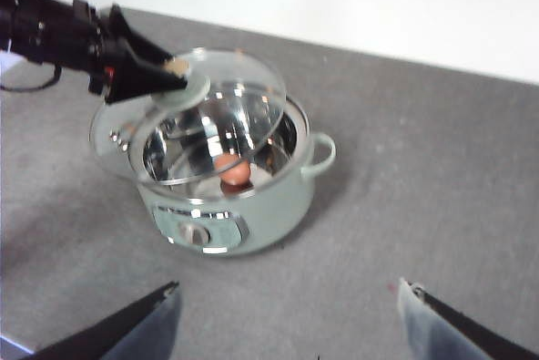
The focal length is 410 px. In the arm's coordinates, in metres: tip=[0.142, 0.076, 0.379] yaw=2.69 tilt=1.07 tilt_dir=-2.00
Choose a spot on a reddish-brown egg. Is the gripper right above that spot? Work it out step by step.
Reddish-brown egg: pixel (235, 170)
Going straight down, the gripper lands: below the image
Gap right in the image ≈ -0.090 m
Gap up in the image ≈ 0.324 m
Image right, in the arm's axes = (cos(yaw), sin(yaw)) = (cos(2.69), sin(2.69)) = (-0.900, 0.436)
Image up, in the arm's axes = (-sin(yaw), cos(yaw)) = (-0.436, -0.900)
Move = gap right × image right + gap up × image up = -0.090 × (-0.900, 0.436) + 0.324 × (-0.436, -0.900) = (-0.060, -0.331) m
Target = tip + move = (0.142, 0.076) + (-0.060, -0.331) = (0.082, -0.255) m
Distance to move = √((-0.060)² + (-0.331)²) = 0.336 m
Lined up (within 0.02 m)? 0.336 ≥ 0.02, so no
